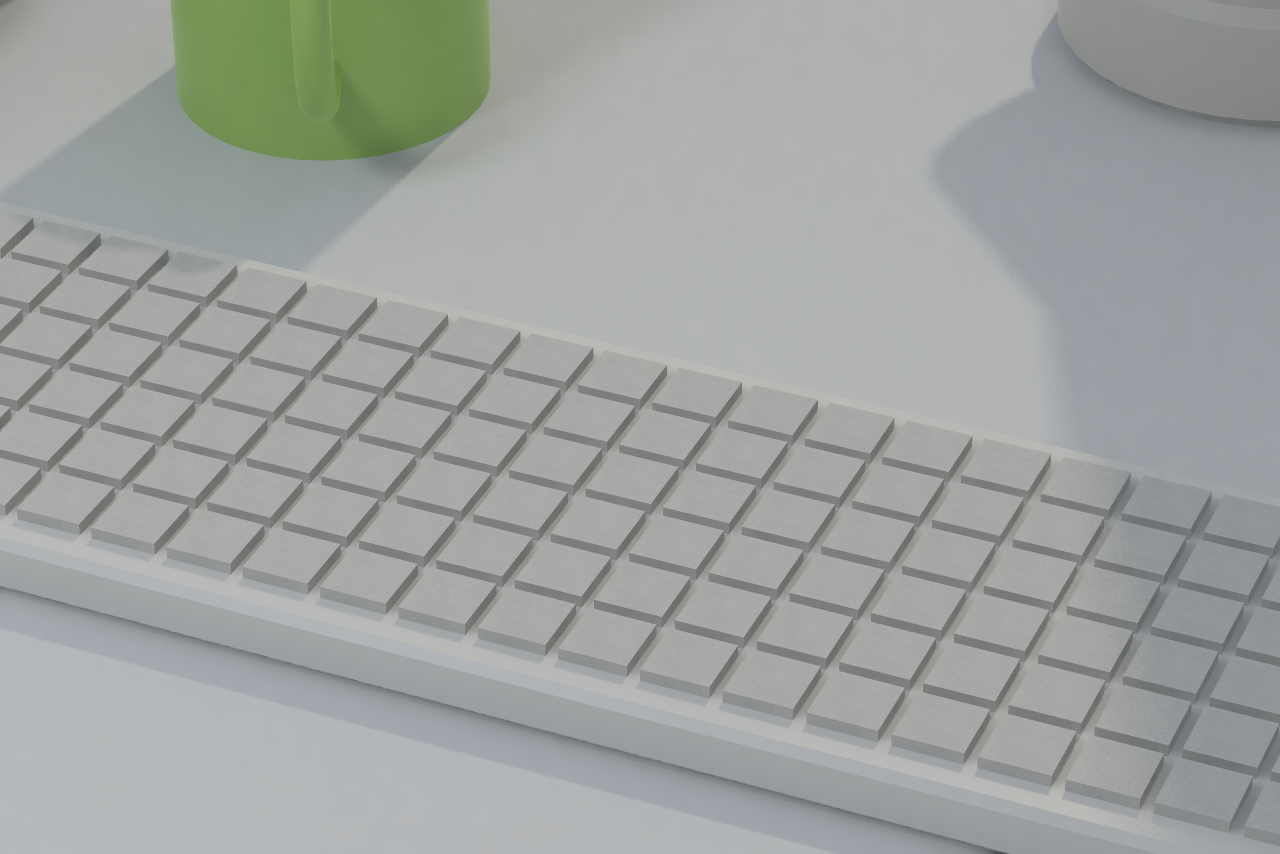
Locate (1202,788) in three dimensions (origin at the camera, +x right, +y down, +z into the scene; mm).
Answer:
(115, 74, 877)

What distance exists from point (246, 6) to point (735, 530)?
229 millimetres

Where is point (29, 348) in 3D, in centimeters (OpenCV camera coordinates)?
(-14.4, -1.9, 101.6)

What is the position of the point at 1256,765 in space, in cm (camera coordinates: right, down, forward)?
(12.7, 7.0, 88.3)

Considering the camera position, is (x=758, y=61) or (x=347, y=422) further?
(x=758, y=61)

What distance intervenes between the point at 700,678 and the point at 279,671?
0.317ft

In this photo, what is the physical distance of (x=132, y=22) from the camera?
1185mm

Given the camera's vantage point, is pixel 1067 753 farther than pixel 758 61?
No

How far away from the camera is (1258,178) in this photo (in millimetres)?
1112

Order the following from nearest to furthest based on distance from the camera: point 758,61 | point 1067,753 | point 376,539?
point 1067,753, point 376,539, point 758,61

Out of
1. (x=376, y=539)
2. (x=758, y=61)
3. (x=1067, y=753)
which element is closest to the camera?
(x=1067, y=753)

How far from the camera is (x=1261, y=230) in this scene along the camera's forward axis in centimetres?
109.1

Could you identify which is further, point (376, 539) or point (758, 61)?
point (758, 61)

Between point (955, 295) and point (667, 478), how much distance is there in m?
0.128

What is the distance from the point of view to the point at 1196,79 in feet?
3.700

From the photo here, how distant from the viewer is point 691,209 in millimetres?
1101

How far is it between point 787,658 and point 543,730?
0.055m

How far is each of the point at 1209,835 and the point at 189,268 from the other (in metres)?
0.310

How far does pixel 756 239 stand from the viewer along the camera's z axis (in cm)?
108.8

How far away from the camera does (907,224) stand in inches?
43.07

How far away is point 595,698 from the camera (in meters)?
0.909

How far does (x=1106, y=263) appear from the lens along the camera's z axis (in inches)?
42.44

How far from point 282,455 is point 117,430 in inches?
1.61
